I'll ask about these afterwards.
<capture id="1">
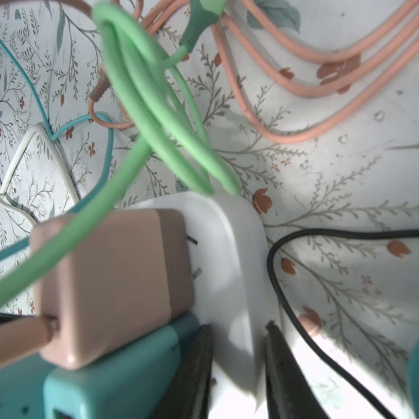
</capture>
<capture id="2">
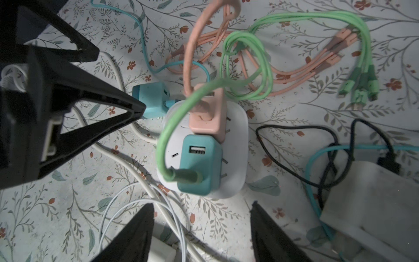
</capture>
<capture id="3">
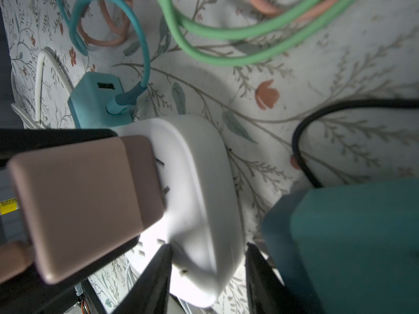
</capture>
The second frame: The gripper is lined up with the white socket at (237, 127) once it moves 4 centimeters to the right and 2 centimeters up.
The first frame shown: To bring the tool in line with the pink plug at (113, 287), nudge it left.
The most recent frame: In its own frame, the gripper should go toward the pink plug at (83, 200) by 4 centimeters to the left and 5 centimeters up.
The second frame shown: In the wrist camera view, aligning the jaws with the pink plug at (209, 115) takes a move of 1 centimeter to the right and 5 centimeters up.
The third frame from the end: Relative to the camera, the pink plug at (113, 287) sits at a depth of 7 centimeters.
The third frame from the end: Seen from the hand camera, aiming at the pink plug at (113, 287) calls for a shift up.
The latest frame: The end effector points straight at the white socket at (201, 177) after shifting 0 centimeters to the left and 4 centimeters up.
